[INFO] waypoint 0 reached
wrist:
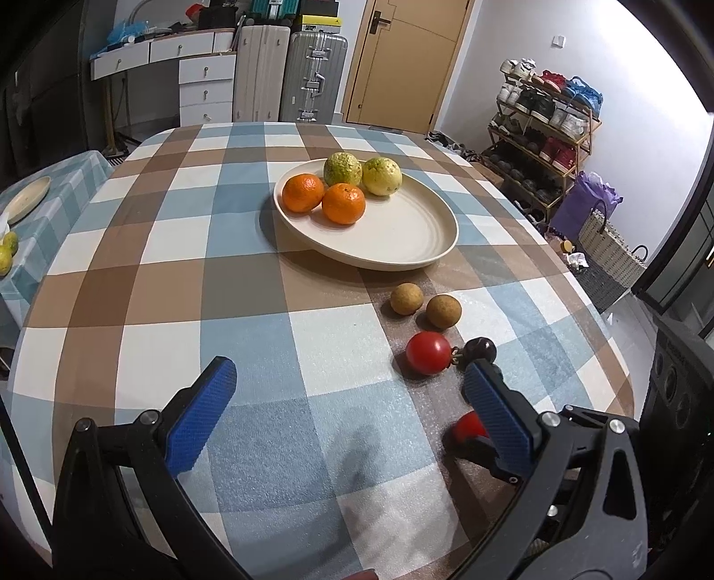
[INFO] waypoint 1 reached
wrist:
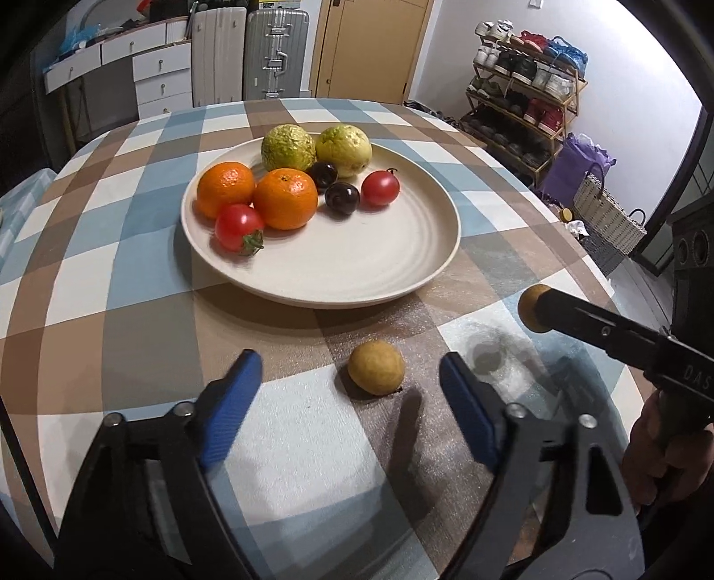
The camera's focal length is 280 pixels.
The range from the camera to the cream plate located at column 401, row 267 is 0.17 m.
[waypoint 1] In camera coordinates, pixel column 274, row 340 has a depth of 0.13 m.
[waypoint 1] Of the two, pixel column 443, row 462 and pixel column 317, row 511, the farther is pixel column 443, row 462.
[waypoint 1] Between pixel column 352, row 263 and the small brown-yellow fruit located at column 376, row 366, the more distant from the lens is pixel column 352, row 263.
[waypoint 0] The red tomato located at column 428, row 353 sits 0.16 m from the camera.
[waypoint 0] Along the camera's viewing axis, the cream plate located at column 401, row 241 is 0.27 m out.
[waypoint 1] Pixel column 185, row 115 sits 0.32 m from the camera.
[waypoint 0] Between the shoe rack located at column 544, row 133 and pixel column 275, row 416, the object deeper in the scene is the shoe rack located at column 544, row 133.
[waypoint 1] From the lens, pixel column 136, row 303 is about 0.13 m away.
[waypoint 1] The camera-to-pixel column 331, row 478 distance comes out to 0.09 m.
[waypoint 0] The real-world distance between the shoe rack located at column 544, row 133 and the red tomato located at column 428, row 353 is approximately 1.80 m.
